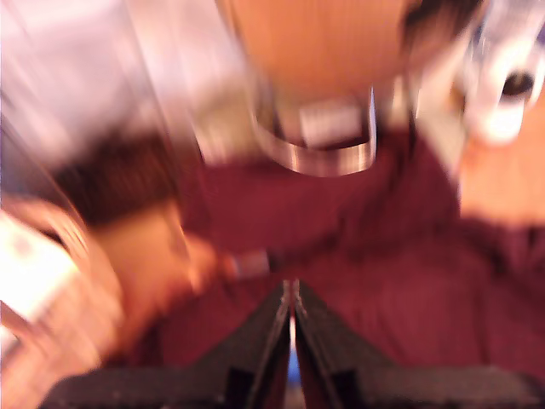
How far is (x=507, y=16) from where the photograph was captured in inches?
20.45

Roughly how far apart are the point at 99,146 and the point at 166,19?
178mm

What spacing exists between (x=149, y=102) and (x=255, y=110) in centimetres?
13.9

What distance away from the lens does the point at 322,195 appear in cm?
40.3

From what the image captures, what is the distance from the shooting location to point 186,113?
0.536 meters

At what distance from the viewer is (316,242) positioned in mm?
414

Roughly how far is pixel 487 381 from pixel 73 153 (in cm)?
51.9

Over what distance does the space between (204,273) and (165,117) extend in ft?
0.717

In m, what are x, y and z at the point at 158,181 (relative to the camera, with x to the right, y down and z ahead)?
(-0.148, -0.033, 0.490)

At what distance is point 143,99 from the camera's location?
1.609ft

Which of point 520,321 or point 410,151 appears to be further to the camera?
point 520,321

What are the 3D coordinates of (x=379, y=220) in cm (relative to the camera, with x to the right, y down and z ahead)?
(11.6, 1.4, 42.8)

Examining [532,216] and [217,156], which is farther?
[532,216]

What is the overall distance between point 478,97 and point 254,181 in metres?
0.375

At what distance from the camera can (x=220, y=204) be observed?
39.6 centimetres

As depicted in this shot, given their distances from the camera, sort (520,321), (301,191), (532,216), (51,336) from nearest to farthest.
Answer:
(51,336) → (301,191) → (520,321) → (532,216)

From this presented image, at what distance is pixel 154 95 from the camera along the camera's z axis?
19.48 inches

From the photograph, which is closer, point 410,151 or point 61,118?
point 410,151

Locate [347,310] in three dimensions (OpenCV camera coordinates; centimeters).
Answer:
(8.4, 12.0, 45.0)

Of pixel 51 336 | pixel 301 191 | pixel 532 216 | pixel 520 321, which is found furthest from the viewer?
pixel 532 216

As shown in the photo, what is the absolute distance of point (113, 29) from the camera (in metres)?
0.418

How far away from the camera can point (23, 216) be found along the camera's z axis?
15.99 inches

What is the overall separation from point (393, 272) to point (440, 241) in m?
0.070
